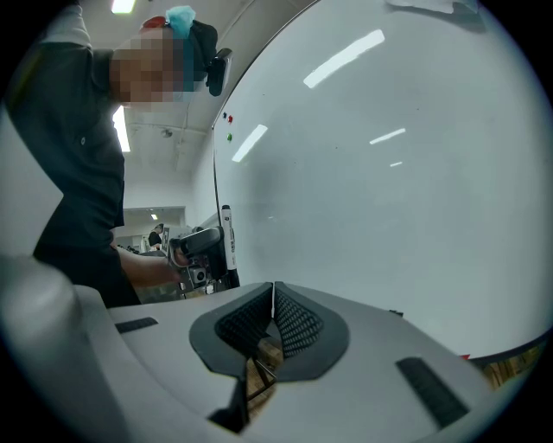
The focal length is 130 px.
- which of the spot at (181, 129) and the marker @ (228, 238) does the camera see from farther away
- The spot at (181, 129)
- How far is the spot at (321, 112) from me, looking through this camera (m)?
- Approximately 0.175 m
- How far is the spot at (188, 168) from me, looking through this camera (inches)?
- Approximately 110.8 in
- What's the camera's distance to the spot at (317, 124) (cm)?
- Approximately 18.5 cm
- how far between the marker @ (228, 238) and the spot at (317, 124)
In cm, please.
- Approximately 23.8 cm
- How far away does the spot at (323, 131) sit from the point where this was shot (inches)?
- Approximately 7.1 in
